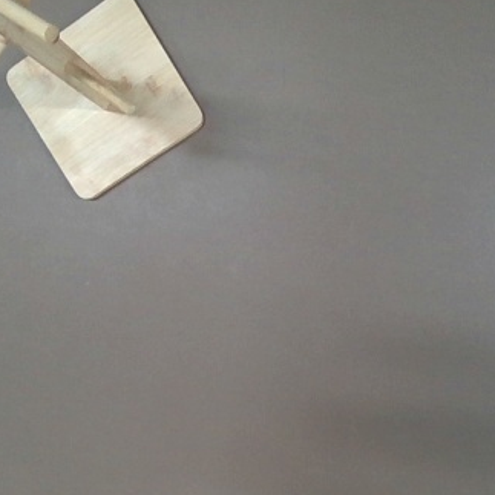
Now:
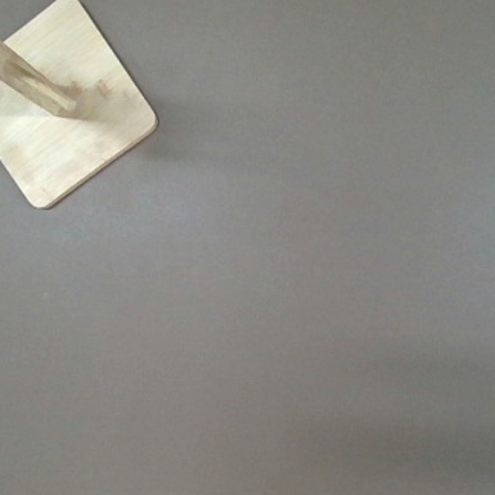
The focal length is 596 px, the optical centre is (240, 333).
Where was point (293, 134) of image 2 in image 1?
[335, 137]
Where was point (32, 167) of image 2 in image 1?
[80, 159]
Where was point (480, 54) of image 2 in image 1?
out of view
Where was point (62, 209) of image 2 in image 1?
[106, 200]
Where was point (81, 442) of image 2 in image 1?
[116, 424]
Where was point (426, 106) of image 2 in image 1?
[467, 116]
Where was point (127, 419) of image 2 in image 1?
[161, 405]
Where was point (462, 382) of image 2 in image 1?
[484, 386]
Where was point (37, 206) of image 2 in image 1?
[83, 197]
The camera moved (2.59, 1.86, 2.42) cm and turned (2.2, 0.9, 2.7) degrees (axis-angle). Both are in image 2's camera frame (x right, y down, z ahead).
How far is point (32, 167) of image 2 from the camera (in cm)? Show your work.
In image 1: (80, 159)
Lens distortion: small
Corrected for the turn = (80, 159) rotated by (-2.2, -0.9, -2.7) degrees = (64, 191)
Shift in x = 64 - 32 = 32 px
Pixels from centre = 64 - 240 = -176 px
Depth = (focal length * move right - pixels from centre * move ahead) / shift = (596 * 2.59 - (-176) * 2.42) / 32 = (1543.64 - (-425.92)) / 32 = 1969.56 / 32 = 61.5 cm
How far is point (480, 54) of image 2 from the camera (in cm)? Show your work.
In image 1: out of view, so can't triangulate
Depth by eye ≈ 58.9 cm
